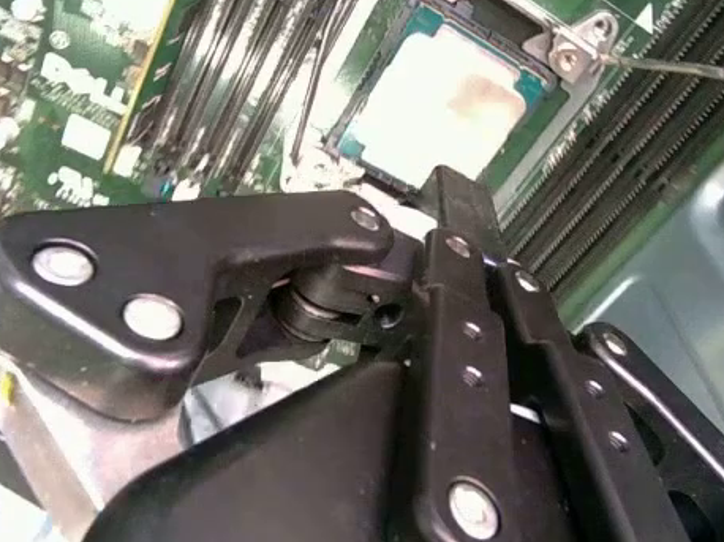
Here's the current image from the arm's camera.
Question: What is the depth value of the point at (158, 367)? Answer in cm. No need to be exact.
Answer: Approximately 7 cm.

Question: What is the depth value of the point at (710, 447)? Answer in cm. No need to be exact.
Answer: Approximately 10 cm.

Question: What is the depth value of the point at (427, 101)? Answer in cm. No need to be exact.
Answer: Approximately 19 cm.

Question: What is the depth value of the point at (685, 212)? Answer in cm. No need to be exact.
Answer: Approximately 21 cm.

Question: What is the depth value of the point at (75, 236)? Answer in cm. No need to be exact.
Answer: Approximately 8 cm.

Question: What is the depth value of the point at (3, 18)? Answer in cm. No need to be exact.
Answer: Approximately 19 cm.

